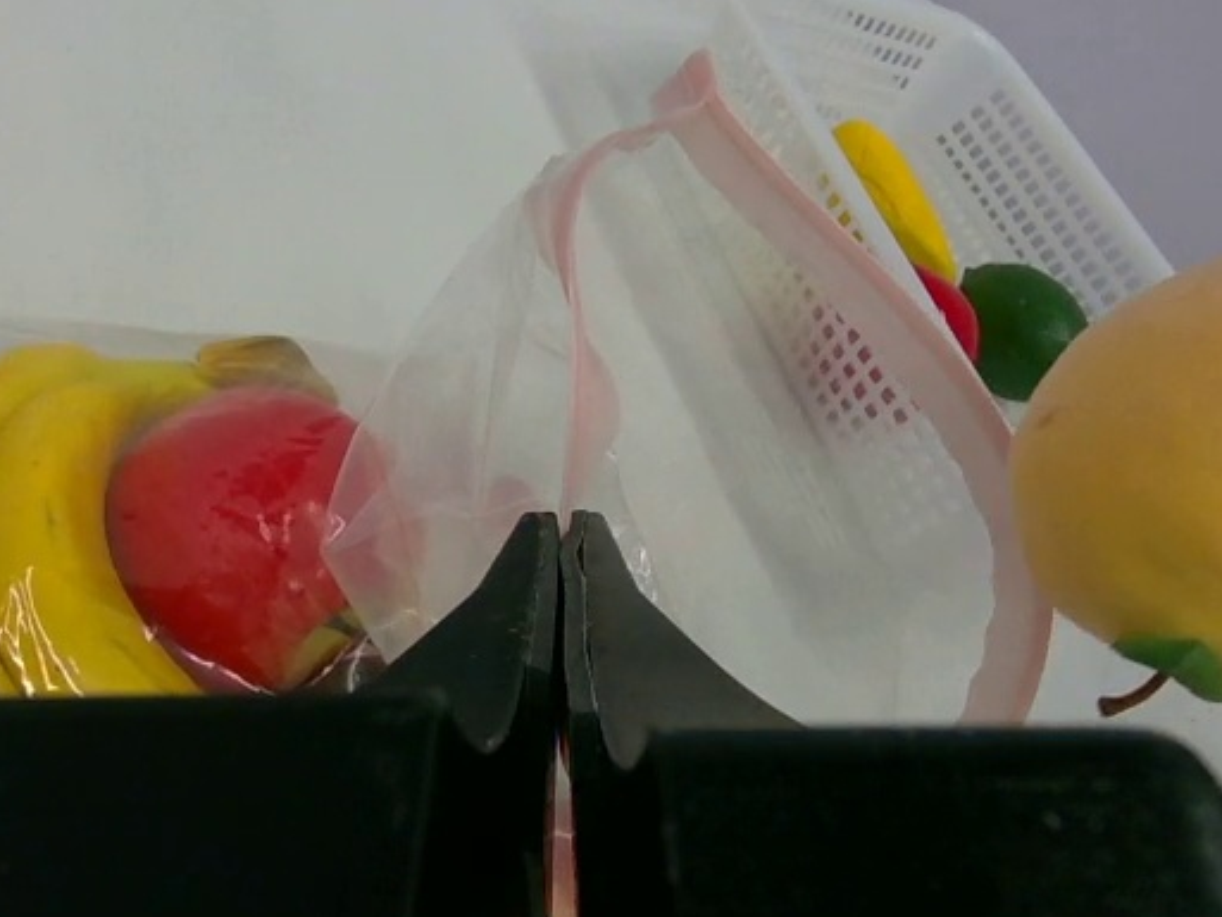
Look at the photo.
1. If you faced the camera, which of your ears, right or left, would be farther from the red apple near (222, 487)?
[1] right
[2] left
2
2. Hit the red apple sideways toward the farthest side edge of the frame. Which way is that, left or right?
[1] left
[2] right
2
